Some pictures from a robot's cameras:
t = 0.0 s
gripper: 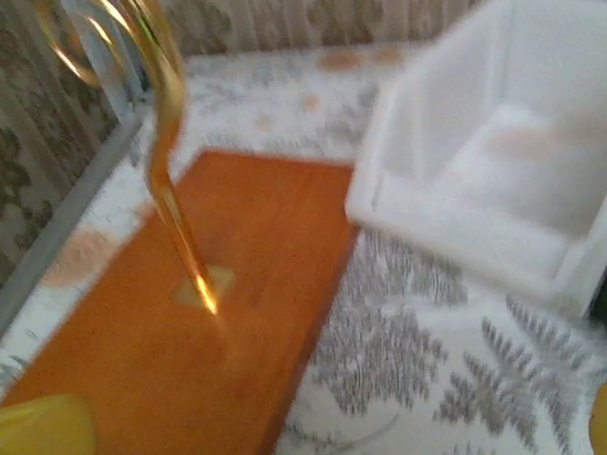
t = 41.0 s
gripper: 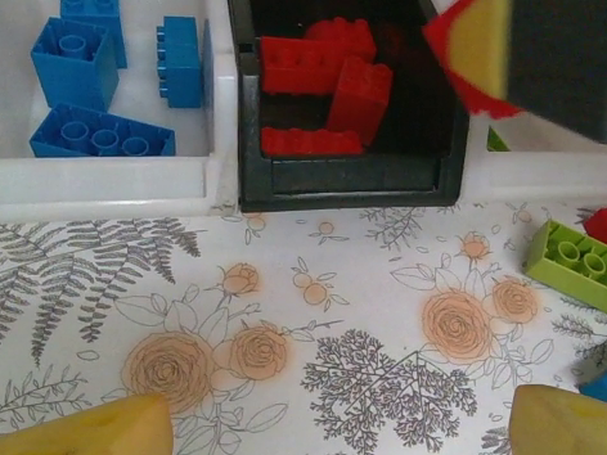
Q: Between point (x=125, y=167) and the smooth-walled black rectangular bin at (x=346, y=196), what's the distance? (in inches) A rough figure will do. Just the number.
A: 4
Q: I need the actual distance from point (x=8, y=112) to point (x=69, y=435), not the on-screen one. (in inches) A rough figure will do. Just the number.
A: 9
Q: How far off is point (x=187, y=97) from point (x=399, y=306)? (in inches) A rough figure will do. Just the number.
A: 7
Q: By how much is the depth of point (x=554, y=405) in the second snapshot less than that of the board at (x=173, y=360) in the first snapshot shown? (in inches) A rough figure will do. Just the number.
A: 6
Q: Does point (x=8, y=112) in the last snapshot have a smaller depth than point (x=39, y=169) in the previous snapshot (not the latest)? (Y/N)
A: Y
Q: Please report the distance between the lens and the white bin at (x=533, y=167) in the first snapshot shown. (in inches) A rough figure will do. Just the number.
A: 12
